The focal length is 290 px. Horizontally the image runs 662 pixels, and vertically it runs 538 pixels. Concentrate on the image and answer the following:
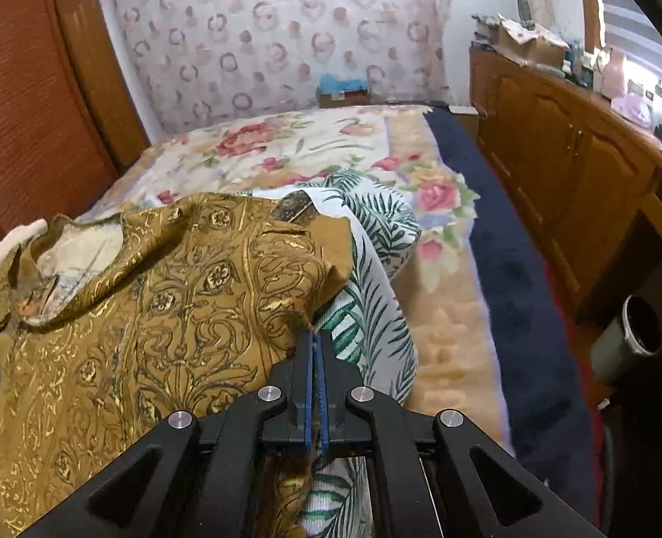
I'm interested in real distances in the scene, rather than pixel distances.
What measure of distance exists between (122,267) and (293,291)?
14.2 cm

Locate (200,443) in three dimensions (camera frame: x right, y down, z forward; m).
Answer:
(-0.034, 0.047, 0.060)

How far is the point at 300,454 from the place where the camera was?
0.215 feet

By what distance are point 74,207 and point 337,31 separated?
5.711 feet

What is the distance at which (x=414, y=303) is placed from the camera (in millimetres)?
438

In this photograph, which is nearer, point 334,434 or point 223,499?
point 223,499

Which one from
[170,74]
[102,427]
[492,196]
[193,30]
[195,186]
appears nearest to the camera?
[102,427]

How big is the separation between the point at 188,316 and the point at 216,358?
35 millimetres

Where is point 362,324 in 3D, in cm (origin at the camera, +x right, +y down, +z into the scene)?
(1.7, 3.0, 15.2)

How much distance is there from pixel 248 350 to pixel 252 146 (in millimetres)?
1017

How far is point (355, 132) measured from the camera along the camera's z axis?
0.922 metres

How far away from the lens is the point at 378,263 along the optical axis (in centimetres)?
20.4

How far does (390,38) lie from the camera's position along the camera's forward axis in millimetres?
1322

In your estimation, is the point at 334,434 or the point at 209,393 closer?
the point at 334,434

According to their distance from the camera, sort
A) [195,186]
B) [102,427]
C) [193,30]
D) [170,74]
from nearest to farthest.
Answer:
[102,427]
[195,186]
[193,30]
[170,74]

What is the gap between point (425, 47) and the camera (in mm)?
1326

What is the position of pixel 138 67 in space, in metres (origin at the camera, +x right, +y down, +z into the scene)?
(-1.410, -1.506, 1.372)

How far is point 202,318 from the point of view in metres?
0.132

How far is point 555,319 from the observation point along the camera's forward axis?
37.2 cm

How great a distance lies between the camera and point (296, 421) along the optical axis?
0.071 metres

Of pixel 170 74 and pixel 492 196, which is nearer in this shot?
pixel 492 196

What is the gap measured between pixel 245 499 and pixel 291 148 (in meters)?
0.989

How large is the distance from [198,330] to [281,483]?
0.265 ft
